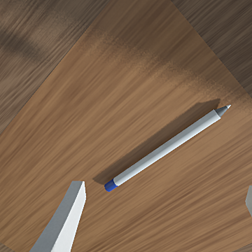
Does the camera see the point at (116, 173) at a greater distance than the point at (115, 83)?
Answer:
yes
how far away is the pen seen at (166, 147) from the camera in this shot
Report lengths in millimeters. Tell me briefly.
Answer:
The depth of the pen seen at (166, 147) is 173mm.
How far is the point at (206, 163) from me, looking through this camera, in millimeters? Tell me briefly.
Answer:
The camera is separated from the point at (206, 163) by 183mm.
